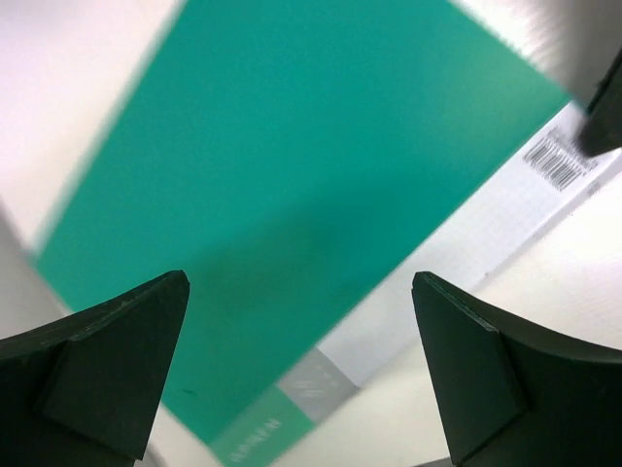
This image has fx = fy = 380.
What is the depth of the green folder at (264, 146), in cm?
23.3
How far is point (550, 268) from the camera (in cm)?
20.9
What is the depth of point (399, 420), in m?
0.25
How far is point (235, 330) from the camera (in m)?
0.26
